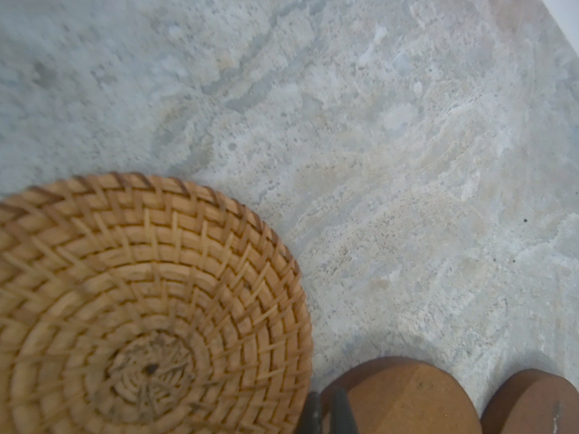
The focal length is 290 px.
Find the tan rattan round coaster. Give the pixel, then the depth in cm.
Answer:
(103, 332), 8.1 cm

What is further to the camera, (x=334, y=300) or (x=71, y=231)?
(x=334, y=300)

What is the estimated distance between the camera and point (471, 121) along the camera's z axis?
0.489 feet

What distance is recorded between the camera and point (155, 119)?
9.5 centimetres

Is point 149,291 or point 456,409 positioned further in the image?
point 456,409

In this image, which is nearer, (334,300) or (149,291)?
(149,291)

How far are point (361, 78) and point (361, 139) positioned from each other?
24mm

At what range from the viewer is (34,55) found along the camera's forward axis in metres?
0.087

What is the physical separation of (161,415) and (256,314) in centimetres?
3.6

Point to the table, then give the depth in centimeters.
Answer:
(362, 128), 12.3 centimeters

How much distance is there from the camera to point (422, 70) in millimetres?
138

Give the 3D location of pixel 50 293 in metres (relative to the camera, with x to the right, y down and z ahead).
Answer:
(-0.059, 0.018, 0.079)

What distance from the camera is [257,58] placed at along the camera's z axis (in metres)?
0.109

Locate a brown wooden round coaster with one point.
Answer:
(407,424)

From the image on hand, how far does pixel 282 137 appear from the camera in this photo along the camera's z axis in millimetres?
109

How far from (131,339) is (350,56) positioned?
12.2 centimetres

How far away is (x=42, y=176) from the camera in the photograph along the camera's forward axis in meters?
0.085

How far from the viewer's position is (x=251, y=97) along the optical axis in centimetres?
10.7

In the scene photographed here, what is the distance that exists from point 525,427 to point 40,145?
223mm

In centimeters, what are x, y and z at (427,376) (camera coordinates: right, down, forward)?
(5.6, 6.0, 10.9)
